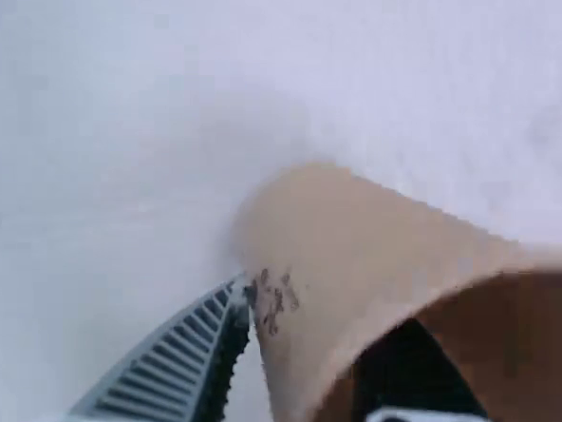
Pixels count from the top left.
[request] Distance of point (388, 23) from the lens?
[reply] Around 0.144 m.
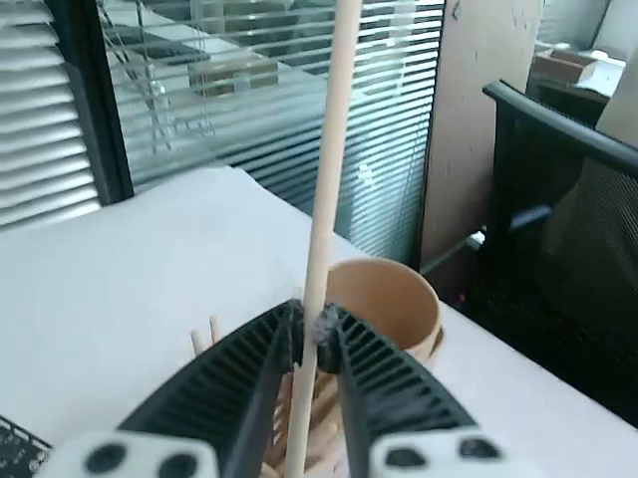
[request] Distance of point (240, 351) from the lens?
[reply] Around 0.110 m.
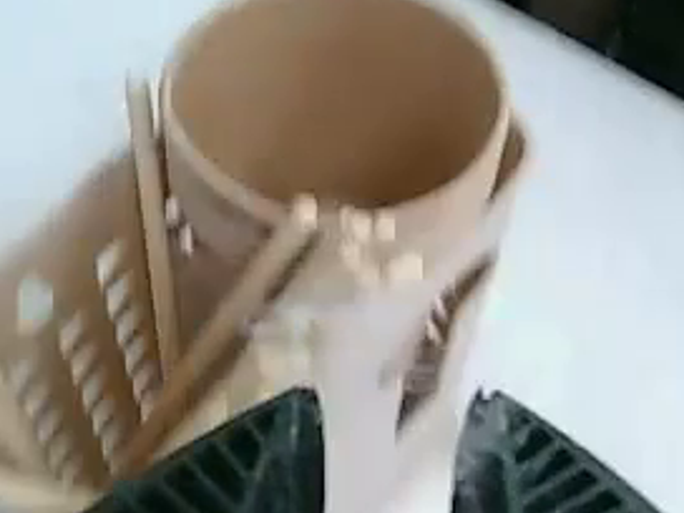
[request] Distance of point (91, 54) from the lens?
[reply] Around 0.551 m.
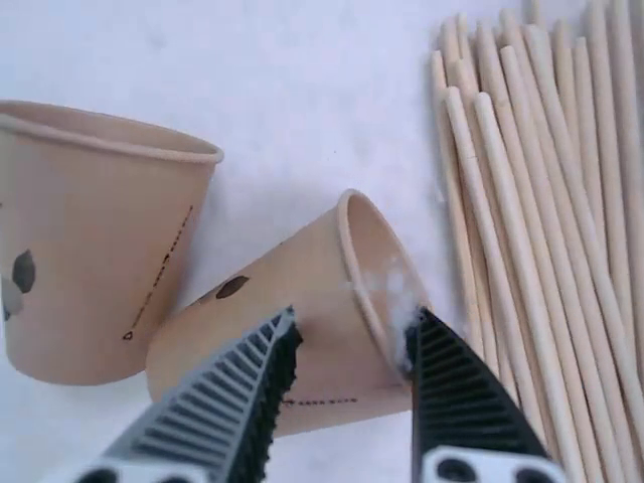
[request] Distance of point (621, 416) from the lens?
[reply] Around 0.164 m.
